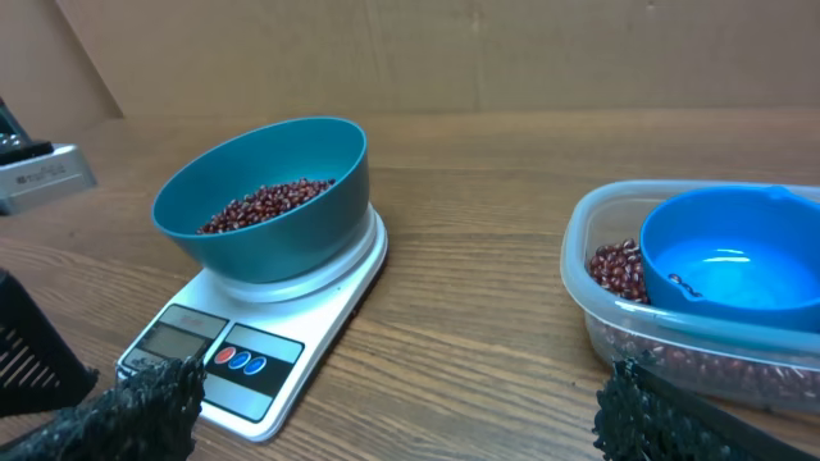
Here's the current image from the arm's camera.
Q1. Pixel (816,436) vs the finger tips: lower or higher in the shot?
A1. lower

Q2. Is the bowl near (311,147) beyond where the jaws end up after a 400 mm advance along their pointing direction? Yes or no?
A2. no

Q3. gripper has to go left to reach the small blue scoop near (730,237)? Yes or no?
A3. no

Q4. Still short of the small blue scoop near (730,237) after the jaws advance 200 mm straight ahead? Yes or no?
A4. no

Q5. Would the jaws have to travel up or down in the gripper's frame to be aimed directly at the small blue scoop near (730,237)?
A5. down

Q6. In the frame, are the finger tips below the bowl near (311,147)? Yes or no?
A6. yes

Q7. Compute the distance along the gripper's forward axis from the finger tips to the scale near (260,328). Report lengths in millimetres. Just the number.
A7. 168

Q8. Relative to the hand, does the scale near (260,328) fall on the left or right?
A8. left

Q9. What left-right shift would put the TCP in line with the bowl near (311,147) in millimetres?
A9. left: 90

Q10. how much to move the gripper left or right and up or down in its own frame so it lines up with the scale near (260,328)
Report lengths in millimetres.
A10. left: 106 / down: 117

